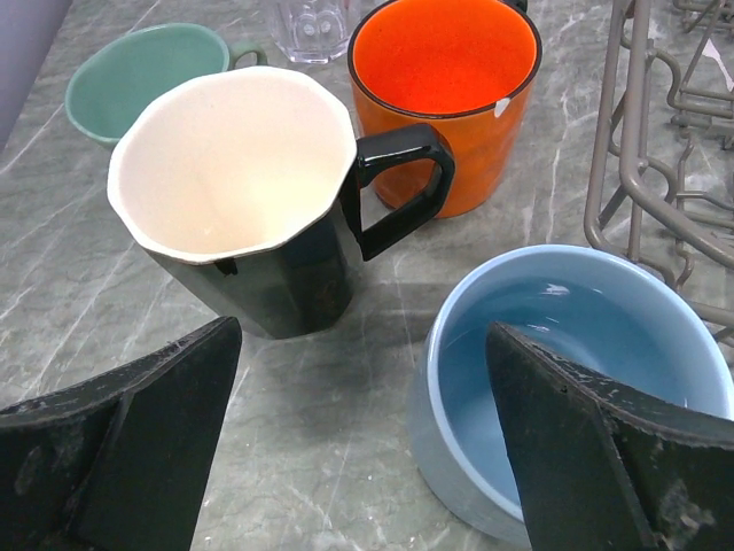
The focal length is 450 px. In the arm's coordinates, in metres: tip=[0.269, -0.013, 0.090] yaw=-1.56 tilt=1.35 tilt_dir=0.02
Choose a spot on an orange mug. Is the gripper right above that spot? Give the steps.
Orange mug: pixel (447, 63)
Going straight down, the gripper lands at: (382, 394)
Error right in the image ≈ 0.042 m
Error up in the image ≈ 0.169 m
Image right, in the arm's axes = (cos(yaw), sin(yaw)) = (cos(-1.56), sin(-1.56)) = (0.011, -1.000)
Image up, in the arm's axes = (-sin(yaw), cos(yaw)) = (1.000, 0.011)
Move = error right × image right + error up × image up = 0.042 × (0.011, -1.000) + 0.169 × (1.000, 0.011) = (0.169, -0.040) m
Goal = tip + move = (0.269, -0.013) + (0.169, -0.040) = (0.438, -0.053) m
Distance to move = √(0.169² + (-0.040)²) = 0.174 m
Lined up (within 0.02 m)? 0.174 ≥ 0.02, so no
